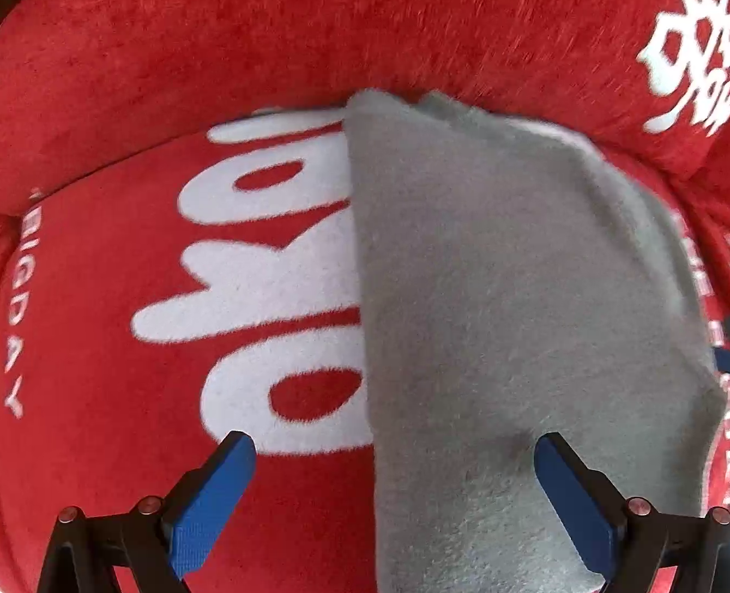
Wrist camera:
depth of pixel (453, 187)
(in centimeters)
16.4 cm
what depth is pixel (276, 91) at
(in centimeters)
20.5 cm
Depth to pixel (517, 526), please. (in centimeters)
9.1 cm
